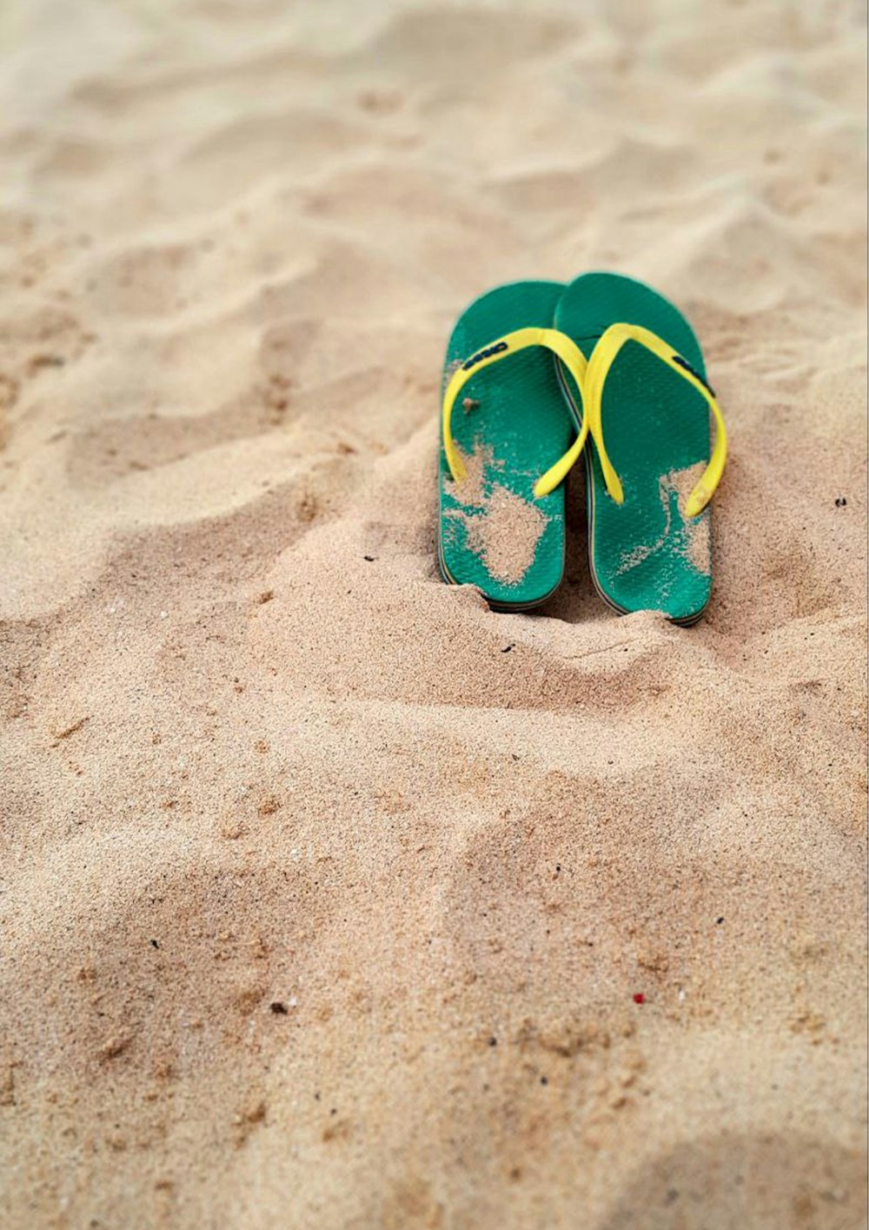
- Ignore everything else; how wide is the green flip flop at [646, 445]?
A) 178 mm
B) 51 mm
C) 96 mm
- C
- Can you estimate how wide the pair of flip flops actually is?
A) 199 mm
B) 419 mm
C) 884 mm
- A
- the yellow strap at [676, 364], width
A) 106 mm
B) 31 mm
C) 57 mm
D) 195 mm
- A
- How far does the pair of flip flops lie from the point of view of this shot?
A) 981 mm
B) 1417 mm
- A
